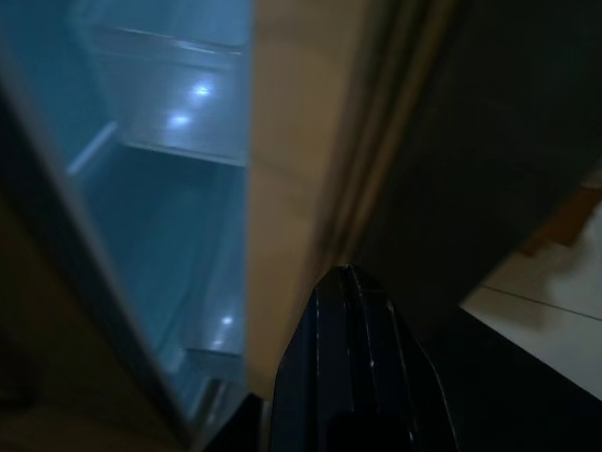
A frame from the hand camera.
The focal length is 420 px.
The depth of the spot at pixel x=402, y=365 is 7.0 cm.
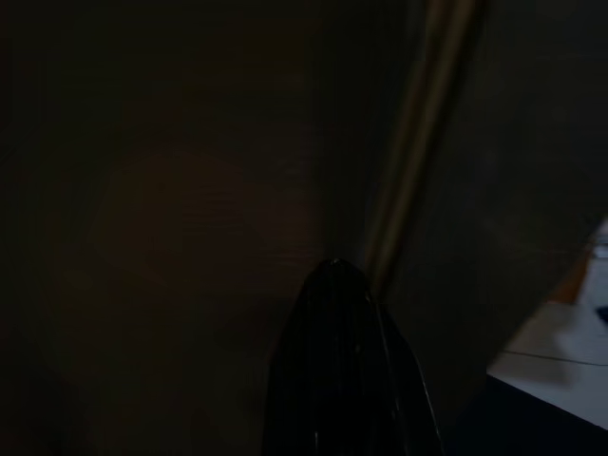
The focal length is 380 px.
The depth of the spot at pixel x=400, y=199 is 9.5 cm.
